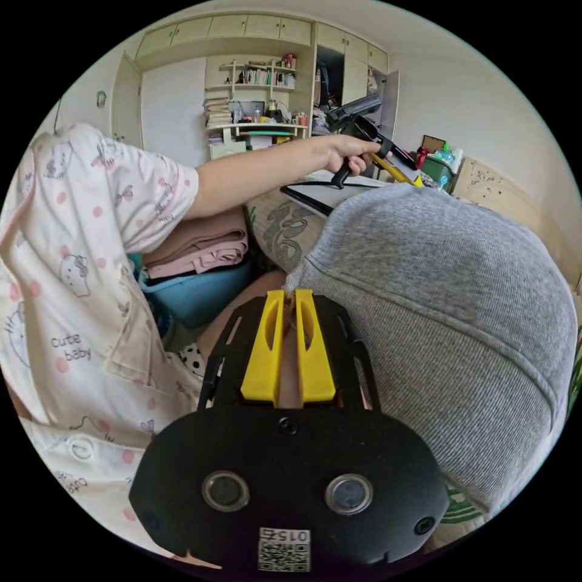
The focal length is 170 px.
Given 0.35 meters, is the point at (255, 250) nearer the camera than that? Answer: no
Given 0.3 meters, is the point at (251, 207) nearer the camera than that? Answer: no
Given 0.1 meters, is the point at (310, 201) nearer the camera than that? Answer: no
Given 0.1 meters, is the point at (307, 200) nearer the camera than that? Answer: no
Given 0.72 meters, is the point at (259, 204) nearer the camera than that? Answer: yes
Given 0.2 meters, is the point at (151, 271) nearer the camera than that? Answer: no
